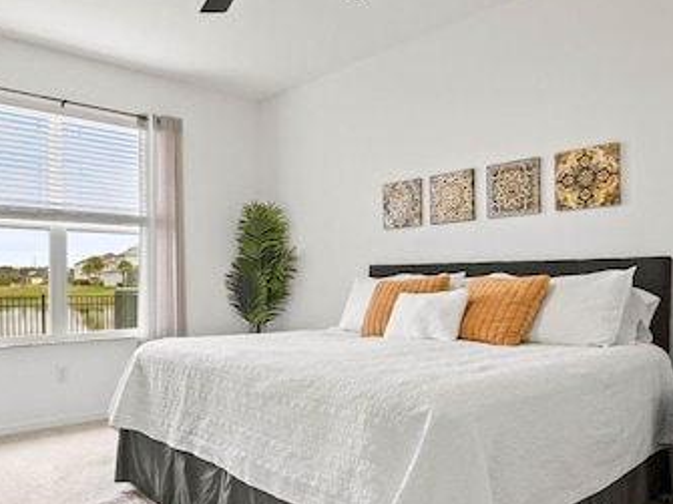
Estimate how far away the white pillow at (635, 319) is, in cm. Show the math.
Opposite edges: (638, 288), (624, 345)
Real size ≈ 30.1 cm
Size in pixels = √((638 − 624)² + (345 − 288)²) = 59 px
Focal length ≈ 590 px
Depth = focal length × real size ÷ size in pixels = 590 × 30.1 ÷ 59 = 301.0 cm
